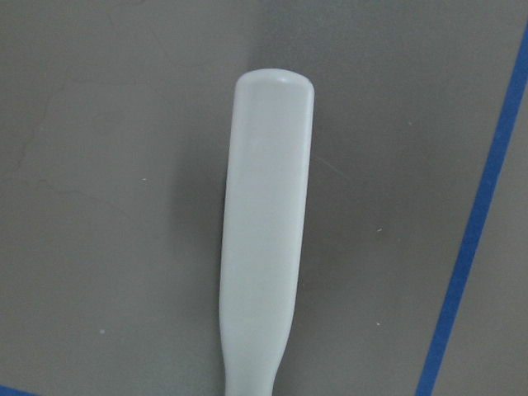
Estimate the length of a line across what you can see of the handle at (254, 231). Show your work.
Physical size ≈ 4.3 cm
Endpoints: (223, 229), (302, 236)
Size in the image = √((302 − 223)² + (236 − 229)²) = 79 px
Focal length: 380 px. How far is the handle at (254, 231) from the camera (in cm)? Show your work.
Depth = focal length × physical size ÷ size in the image = 380 × 4.3 ÷ 79 = 20.7 cm
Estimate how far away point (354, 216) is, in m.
0.24
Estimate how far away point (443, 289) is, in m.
0.24
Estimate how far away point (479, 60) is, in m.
0.23
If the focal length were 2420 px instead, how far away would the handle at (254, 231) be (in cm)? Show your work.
Depth = focal length × physical size ÷ size in the image = 2420 × 4.3 ÷ 79 = 131.7 cm
